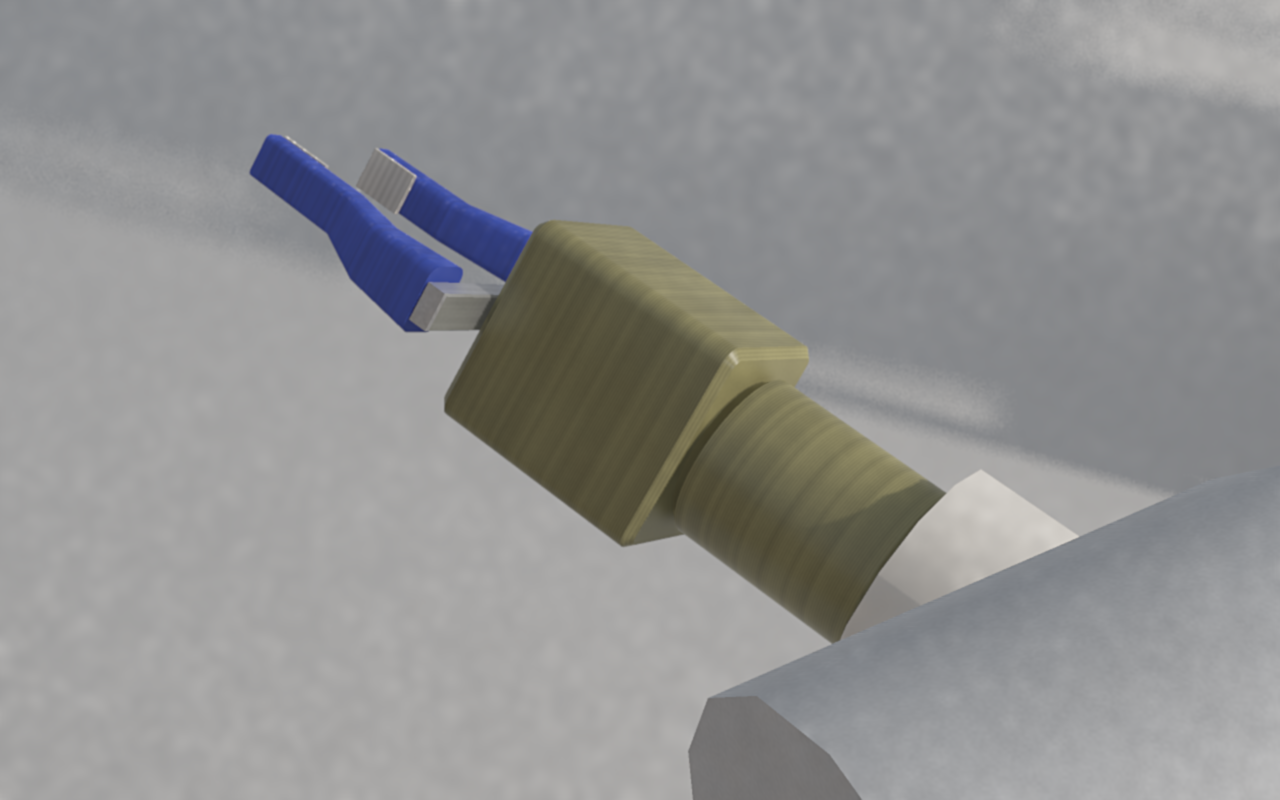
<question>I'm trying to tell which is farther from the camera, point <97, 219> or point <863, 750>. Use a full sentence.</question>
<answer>Comparing point <863, 750> and point <97, 219>, the more distant object is point <97, 219>.</answer>
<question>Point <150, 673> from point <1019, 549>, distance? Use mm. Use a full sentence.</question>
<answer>The distance of point <150, 673> from point <1019, 549> is about 471 millimetres.</answer>
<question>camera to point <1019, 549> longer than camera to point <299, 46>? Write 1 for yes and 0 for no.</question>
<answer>0</answer>
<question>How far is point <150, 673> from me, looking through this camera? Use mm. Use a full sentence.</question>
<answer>Point <150, 673> sits 826 millimetres from the camera.</answer>
